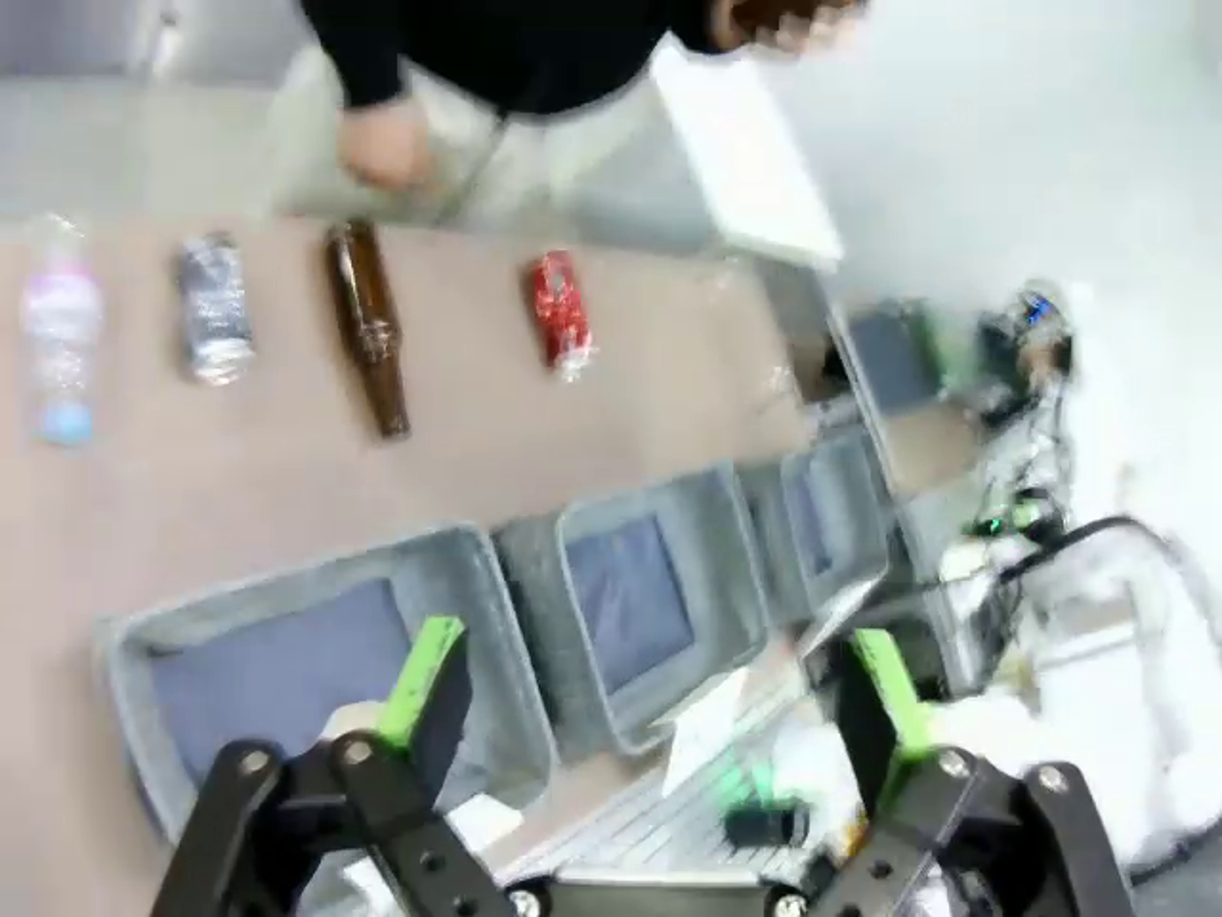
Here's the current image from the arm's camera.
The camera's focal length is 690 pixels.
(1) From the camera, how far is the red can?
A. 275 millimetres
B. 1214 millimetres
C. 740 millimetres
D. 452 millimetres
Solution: C.
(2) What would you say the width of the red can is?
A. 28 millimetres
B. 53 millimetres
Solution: B.
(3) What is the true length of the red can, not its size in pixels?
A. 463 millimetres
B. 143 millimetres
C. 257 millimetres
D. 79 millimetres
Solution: B.
